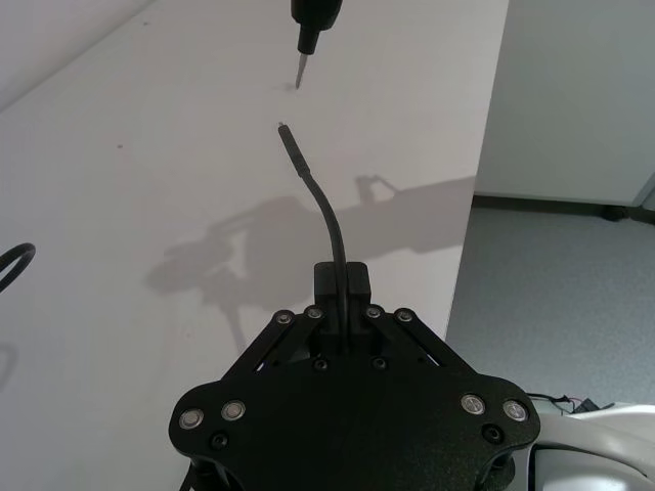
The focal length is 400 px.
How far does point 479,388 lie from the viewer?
4.16 inches

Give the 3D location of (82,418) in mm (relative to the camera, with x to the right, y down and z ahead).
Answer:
(-166, 117, 271)

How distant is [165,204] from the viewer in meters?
0.371

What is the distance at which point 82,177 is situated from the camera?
0.395 metres

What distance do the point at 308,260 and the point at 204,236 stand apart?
9.5 centimetres

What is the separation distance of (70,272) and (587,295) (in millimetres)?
1246

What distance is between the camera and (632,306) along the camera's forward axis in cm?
110.1

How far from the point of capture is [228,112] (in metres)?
0.459

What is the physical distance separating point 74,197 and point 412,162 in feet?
1.065

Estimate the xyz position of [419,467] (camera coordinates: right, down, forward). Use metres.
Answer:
(0.020, 0.048, 0.087)

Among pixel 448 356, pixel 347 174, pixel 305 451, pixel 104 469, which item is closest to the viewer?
pixel 305 451

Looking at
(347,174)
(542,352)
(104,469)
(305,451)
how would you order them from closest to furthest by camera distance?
(305,451) → (104,469) → (347,174) → (542,352)

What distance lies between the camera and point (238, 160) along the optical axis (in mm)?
405

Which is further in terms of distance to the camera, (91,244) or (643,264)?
(643,264)

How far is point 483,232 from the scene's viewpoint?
1.279 meters

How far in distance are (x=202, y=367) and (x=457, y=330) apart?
3.034ft

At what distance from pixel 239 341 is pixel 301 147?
0.213 m

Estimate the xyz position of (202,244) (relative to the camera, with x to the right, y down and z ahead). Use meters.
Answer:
(-0.105, -0.002, 0.339)

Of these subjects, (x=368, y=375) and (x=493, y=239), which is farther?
(x=493, y=239)

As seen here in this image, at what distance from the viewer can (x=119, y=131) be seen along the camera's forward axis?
0.440 meters

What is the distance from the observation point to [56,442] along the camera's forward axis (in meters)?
0.264

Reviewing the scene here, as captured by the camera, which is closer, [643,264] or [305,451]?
[305,451]

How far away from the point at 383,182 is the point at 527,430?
298mm
